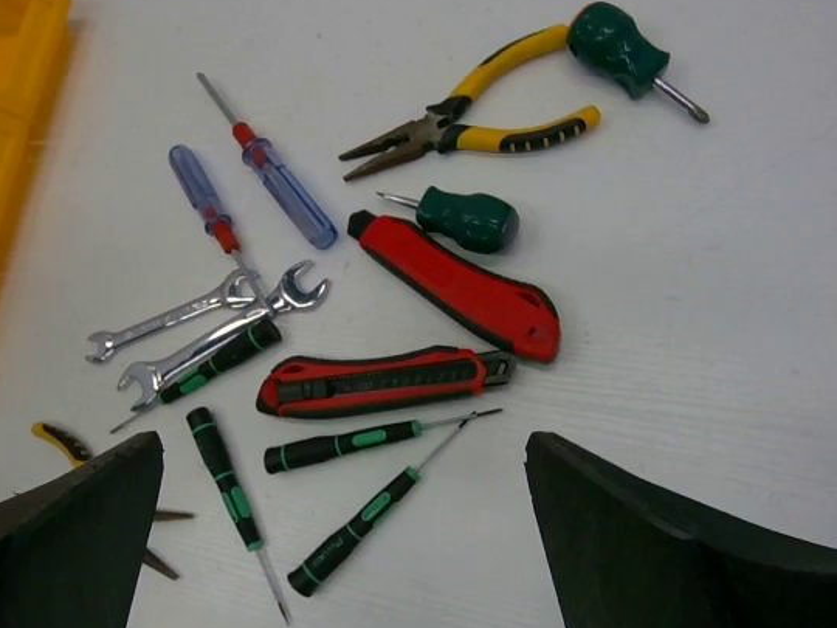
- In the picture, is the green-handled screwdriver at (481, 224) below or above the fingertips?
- Above
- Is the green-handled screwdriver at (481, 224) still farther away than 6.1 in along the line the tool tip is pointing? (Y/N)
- Y
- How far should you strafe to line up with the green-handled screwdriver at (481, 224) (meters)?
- Right: 0.079 m
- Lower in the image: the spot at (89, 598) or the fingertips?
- The spot at (89, 598)
